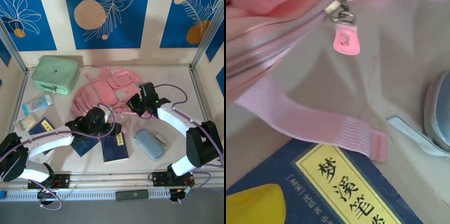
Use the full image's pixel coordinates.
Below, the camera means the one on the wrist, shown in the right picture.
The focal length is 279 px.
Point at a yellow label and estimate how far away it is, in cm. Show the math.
Pixel: (352, 200)
Endpoints: (335, 212), (369, 184)
Size in pixels = sqrt((369 - 335)^2 + (212 - 184)^2) = 44 px
Real size: about 3.1 cm
Distance from the camera = focal length * real size / size in pixels = 279 * 3.1 / 44 = 19.7 cm
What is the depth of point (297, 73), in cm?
22.4
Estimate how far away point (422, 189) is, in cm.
23.8
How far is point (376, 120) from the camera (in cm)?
24.1
